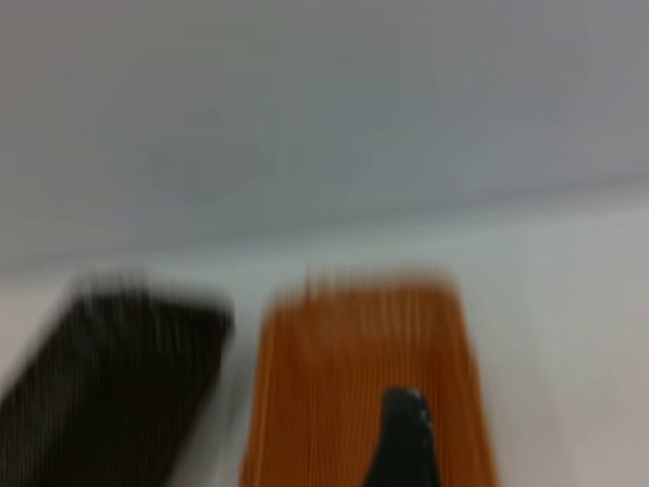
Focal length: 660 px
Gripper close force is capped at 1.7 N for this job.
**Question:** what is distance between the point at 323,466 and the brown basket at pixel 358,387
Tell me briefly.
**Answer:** About 8.7 cm, straight-line.

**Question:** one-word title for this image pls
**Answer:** Containers

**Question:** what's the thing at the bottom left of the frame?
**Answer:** It looks like a dark, open basket or tray, partly cut off by the frame.

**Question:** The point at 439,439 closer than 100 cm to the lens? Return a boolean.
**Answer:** True

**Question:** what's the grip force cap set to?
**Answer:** The grip force cap is 1.7 N.

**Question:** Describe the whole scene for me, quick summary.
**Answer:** A blurry view of two open containers on a white surface, a dark one on the left and an orange-brown one near the center. A dark, rounded shape, possibly a gripper finger, pokes up from the bottom edge in front of the orange-brown one. The background is a plain grey wall or panel.

